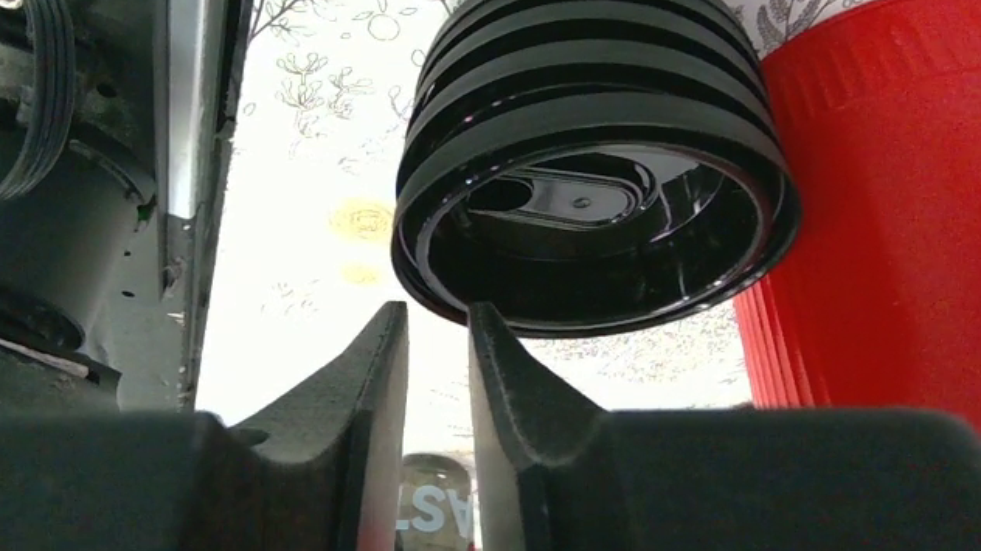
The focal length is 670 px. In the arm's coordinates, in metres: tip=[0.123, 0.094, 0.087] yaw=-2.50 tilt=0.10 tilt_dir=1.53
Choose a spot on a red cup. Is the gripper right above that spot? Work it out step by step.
Red cup: at (929, 303)
Spot straight below the gripper: (443, 265)
Gap right in the image ≈ 0.095 m
Gap up in the image ≈ 0.020 m (as if seen from straight overhead; perspective puts the point's pixel below the landing spot)
Image right, in the arm's axes = (cos(yaw), sin(yaw)) = (cos(-2.50), sin(-2.50)) = (-0.801, -0.598)
Image up, in the arm's axes = (-sin(yaw), cos(yaw)) = (0.598, -0.801)
Move = gap right × image right + gap up × image up = 0.095 × (-0.801, -0.598) + 0.020 × (0.598, -0.801) = (-0.064, -0.073) m
Goal = tip + move = (0.123, 0.094) + (-0.064, -0.073) = (0.059, 0.021) m
Length of the move = √((-0.064)² + (-0.073)²) = 0.097 m
Lined up (within 0.02 m)? 0.097 ≥ 0.02, so no
